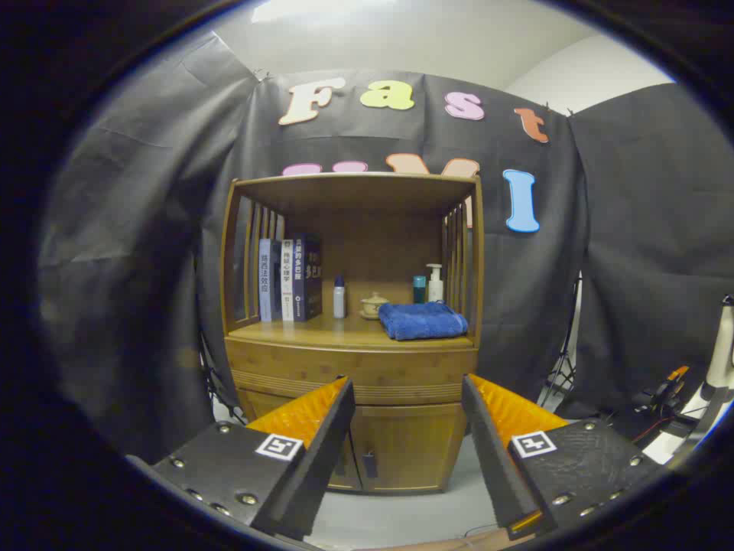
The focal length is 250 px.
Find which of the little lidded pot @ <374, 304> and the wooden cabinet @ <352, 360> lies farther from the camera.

The little lidded pot.

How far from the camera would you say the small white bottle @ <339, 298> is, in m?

About 0.726 m.

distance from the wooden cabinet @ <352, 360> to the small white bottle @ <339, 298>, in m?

About 0.295 m.

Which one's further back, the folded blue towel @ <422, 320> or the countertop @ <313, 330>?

The countertop.

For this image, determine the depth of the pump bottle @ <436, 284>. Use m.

About 0.710 m.

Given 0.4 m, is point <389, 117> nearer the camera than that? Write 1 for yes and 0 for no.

0

